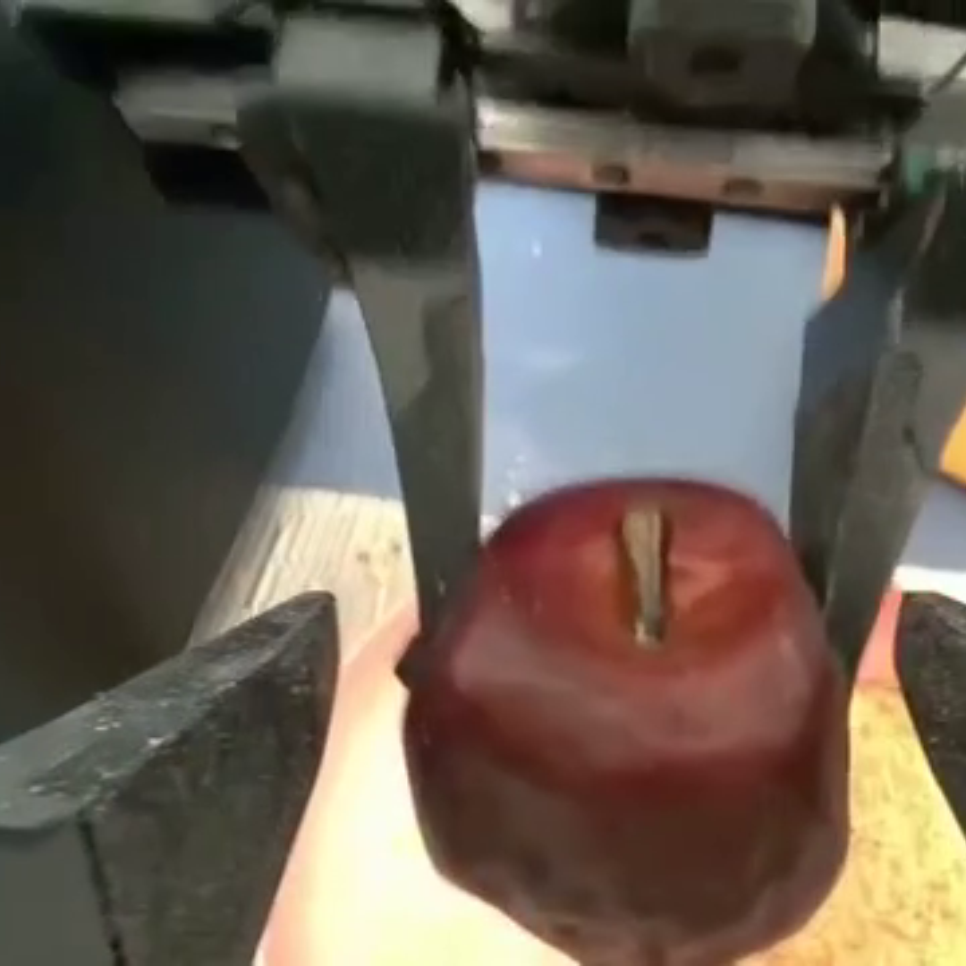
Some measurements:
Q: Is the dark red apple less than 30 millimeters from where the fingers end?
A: yes
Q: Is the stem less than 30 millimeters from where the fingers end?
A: yes
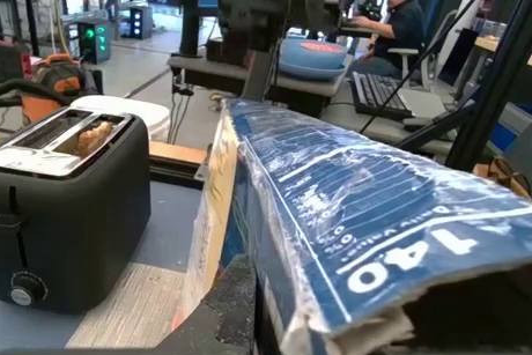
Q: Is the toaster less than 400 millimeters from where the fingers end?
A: yes
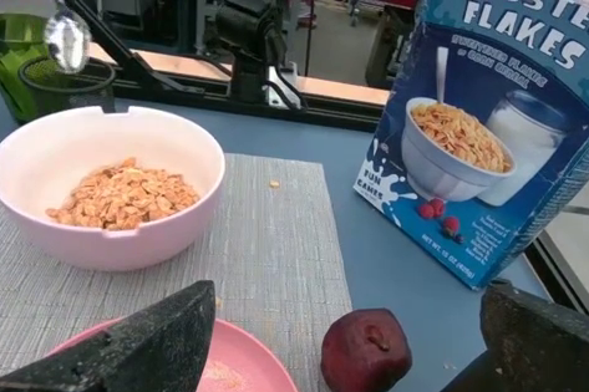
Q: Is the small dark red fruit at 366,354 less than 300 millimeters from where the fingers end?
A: yes
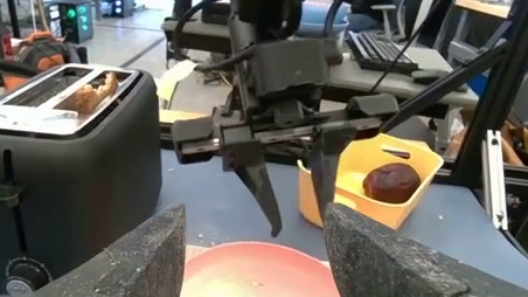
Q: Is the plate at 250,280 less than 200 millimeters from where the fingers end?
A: no
